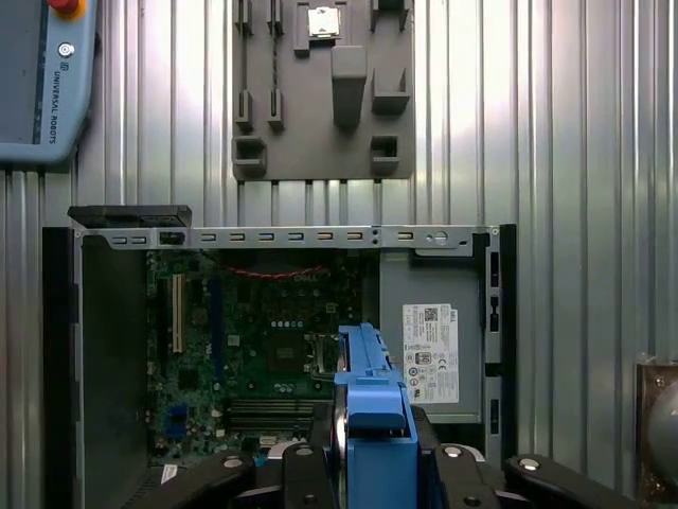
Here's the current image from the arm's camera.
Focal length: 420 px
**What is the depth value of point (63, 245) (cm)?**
Somewhere near 31.9 cm.

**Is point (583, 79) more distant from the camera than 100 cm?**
no

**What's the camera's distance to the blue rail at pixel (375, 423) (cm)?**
12.3 cm from the camera.

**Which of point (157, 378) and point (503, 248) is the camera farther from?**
Point (157, 378) is deeper.

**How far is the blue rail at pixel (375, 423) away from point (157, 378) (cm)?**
Around 41.8 cm, point to point.

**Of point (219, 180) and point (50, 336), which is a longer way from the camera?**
Point (219, 180) is the farther one.

